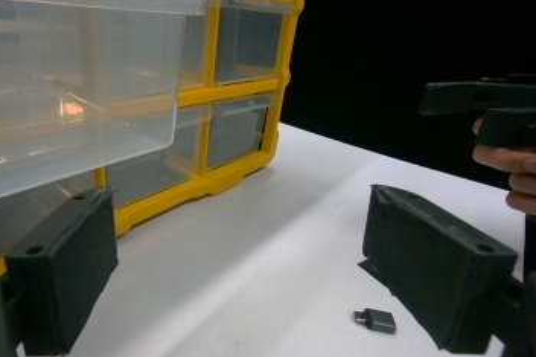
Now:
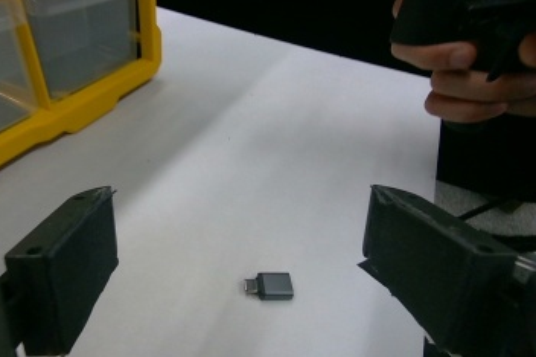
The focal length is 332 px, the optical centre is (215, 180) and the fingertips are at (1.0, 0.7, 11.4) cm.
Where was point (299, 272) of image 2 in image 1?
[399, 313]
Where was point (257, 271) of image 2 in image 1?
[364, 307]
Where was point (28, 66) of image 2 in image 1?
[200, 146]
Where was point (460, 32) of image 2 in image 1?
[525, 140]
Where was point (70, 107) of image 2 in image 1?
[216, 177]
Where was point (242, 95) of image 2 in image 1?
[338, 186]
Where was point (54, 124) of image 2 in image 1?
[205, 186]
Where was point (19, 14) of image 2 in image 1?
[207, 114]
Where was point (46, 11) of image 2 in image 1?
[222, 113]
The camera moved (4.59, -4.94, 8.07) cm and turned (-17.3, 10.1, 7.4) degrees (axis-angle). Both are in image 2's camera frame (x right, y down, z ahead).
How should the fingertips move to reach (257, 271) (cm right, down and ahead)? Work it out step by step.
In image 1: (364, 307)
Lens distortion: small
Without the rotation = (364, 307) rotated by (17.3, -10.1, -7.4) degrees = (299, 183)
Disparity in y = 183 − 271 = -88 px
Pixels from centre = 183 − 180 = 3 px
Depth = (focal length × move down − pixels from centre × move ahead) ÷ disparity = (332 × (-4.94) − 3 × 8.07) ÷ (-88) = (-1640.08 − 24.21) ÷ (-88) = -1664.29 ÷ (-88) = 18.9 cm
Right of the camera = (x − centre x) × depth ÷ focal length = (257 − 215) × 18.9 ÷ 332 = 2.4 cm
Down from the camera = (y − centre y) × depth ÷ focal length = (271 − 180) × 18.9 ÷ 332 = 5.2 cm
From the fingertips = (right, down, depth) − fingertips = (2.4, 5.2, 18.9) − (1.0, 0.7, 11.4) = (1.4, 4.5, 7.5) cm
If I closed now, would that point be between the fingertips? no
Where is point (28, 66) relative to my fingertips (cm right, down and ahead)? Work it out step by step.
In image 1: (200, 146)
Lens distortion: small
Without the rotation = (200, 146) rotated by (17.3, -10.1, -7.4) degrees = (124, 42)
Disparity in x = 124 − 28 = 96 px
Pixels from centre = 124 − 215 = -91 px
Depth = (focal length × move right − pixels from centre × move ahead) ÷ disparity = (332 × 4.59 − (-91) × 8.07) ÷ 96 = (1523.88 − (-734.37)) ÷ 96 = 2258.25 ÷ 96 = 23.5 cm
Right of the camera = (x − centre x) × depth ÷ focal length = (28 − 215) × 23.5 ÷ 332 = -13.2 cm
Down from the camera = (y − centre y) × depth ÷ focal length = (66 − 180) × 23.5 ÷ 332 = -8.1 cm
From the fingertips = (right, down, depth) − fingertips = (-13.2, -8.1, 23.5) − (1.0, 0.7, 11.4) = (-14.2, -8.8, 12.1) cm
If I closed now, would that point be between the fingertips? no
